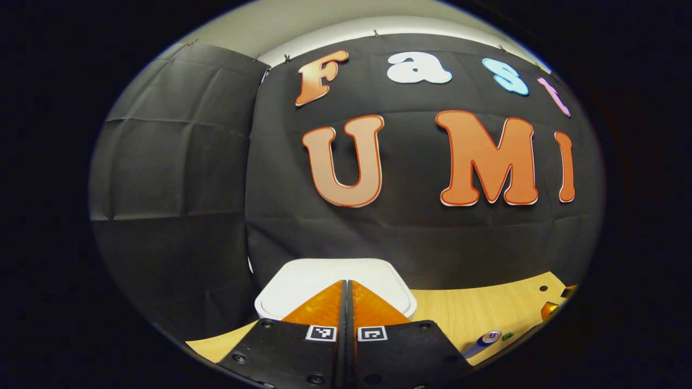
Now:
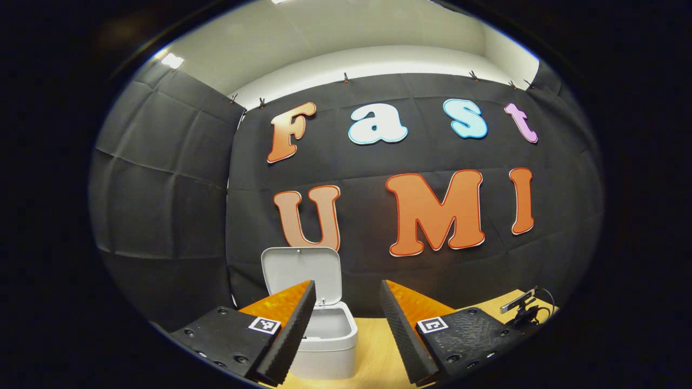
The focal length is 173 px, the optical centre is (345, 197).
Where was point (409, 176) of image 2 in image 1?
[461, 113]
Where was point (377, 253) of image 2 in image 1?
[424, 200]
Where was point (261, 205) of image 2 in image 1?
[288, 148]
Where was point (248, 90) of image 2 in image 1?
[271, 54]
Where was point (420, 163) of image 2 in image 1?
[470, 104]
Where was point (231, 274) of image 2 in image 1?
[249, 232]
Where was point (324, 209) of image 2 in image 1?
[364, 143]
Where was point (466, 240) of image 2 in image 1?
[521, 195]
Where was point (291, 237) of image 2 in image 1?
[321, 182]
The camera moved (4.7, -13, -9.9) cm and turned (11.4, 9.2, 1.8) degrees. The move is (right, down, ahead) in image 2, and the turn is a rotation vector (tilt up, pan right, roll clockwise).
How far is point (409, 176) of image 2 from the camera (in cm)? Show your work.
Match in image 1: (461, 113)
Lens distortion: too large to triangulate
Depth by eye ≈ 60.2 cm
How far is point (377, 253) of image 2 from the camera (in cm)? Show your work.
Match in image 1: (424, 200)
Lens distortion: too large to triangulate
Depth by eye ≈ 60.9 cm
